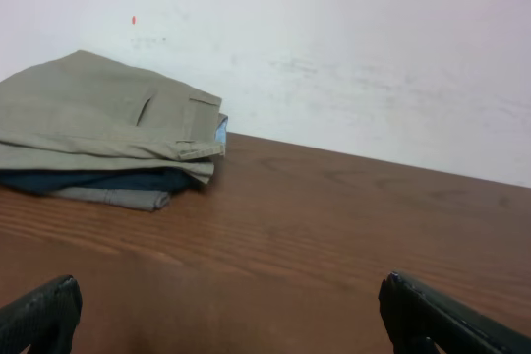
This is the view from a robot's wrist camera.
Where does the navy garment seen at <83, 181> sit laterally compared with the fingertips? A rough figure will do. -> left: 166mm
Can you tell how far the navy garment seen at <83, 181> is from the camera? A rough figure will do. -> 356mm
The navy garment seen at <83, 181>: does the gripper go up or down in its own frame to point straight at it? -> down
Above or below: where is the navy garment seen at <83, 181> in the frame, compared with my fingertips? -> above
